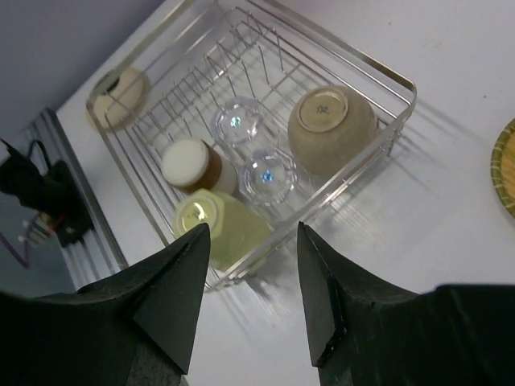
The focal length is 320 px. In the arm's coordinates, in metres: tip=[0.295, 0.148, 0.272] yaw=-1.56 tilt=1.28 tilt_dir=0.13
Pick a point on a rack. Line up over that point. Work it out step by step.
Rack: pixel (265, 137)
Going straight down, the gripper lands at: (346, 284)
Error right in the picture ≈ -0.063 m
Error up in the picture ≈ 0.162 m
Picture right, in the arm's axes = (cos(yaw), sin(yaw)) = (cos(-1.56), sin(-1.56)) = (0.011, -1.000)
Picture up, in the arm's axes = (-sin(yaw), cos(yaw)) = (1.000, 0.011)
Move = error right * picture right + error up * picture up = -0.063 * (0.011, -1.000) + 0.162 * (1.000, 0.011) = (0.161, 0.065) m
Goal = tip + move = (0.295, 0.148) + (0.161, 0.065) = (0.456, 0.213) m
Length of the move = sqrt(0.161^2 + 0.065^2) = 0.174 m
Lined up before the move (within 0.02 m)? 0.174 >= 0.02, so no
